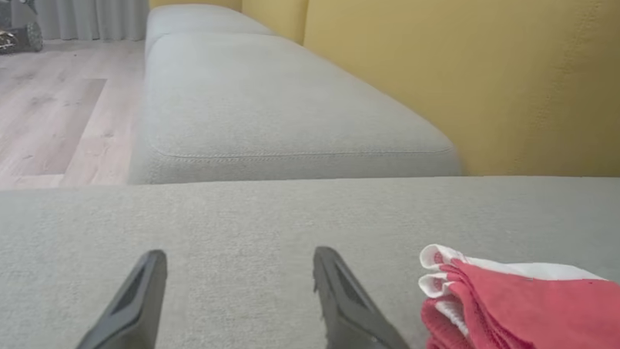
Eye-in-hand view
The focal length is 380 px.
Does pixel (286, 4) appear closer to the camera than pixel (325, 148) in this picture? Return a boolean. false
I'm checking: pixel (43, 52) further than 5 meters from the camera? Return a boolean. false
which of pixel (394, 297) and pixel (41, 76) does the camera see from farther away Pixel (41, 76).
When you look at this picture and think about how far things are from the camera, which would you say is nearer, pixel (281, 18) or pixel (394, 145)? Pixel (394, 145), it seems.
